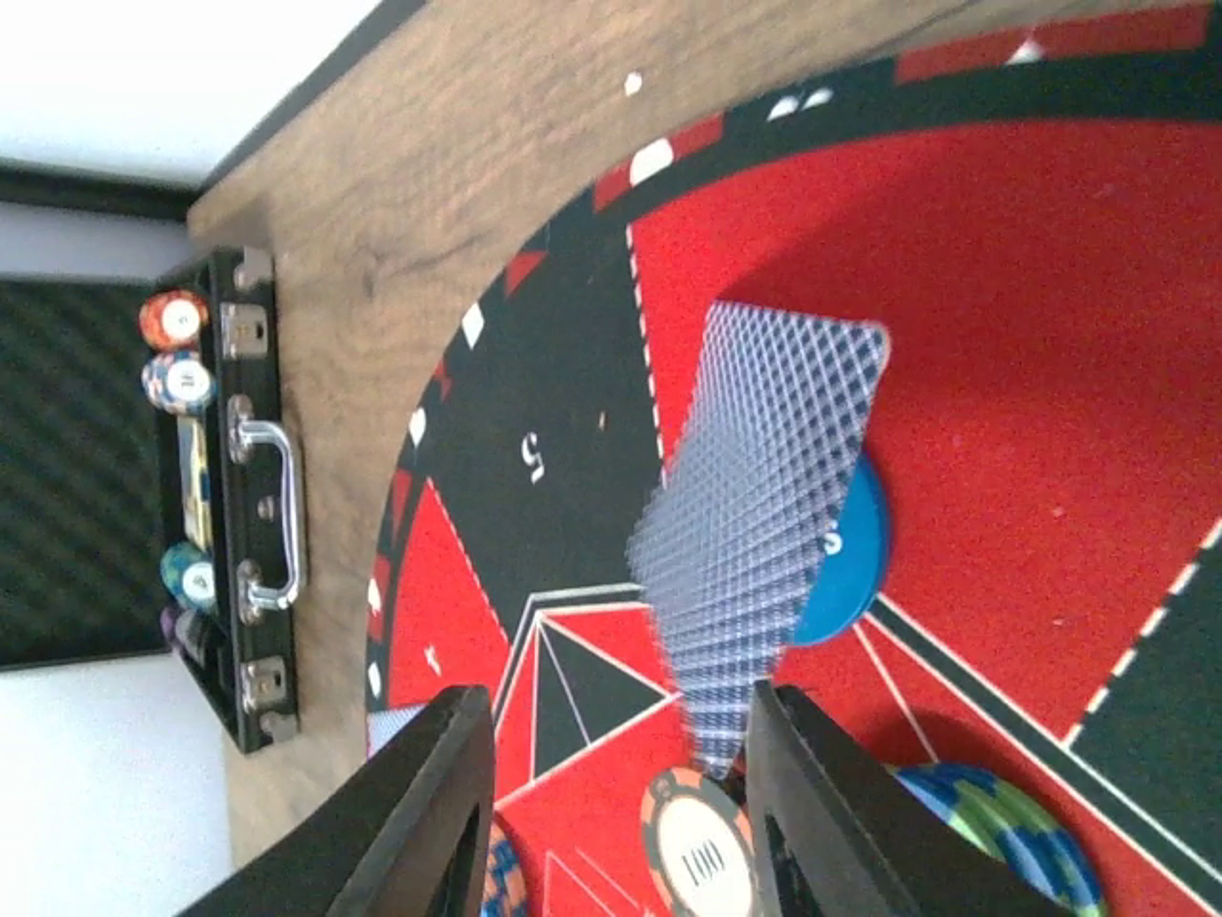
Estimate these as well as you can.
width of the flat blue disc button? Just about 1.2 cm.
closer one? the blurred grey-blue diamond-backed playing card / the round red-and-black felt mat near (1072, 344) The round red-and-black felt mat sits closer.
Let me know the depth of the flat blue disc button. Roughly 14.0 cm from the viewpoint.
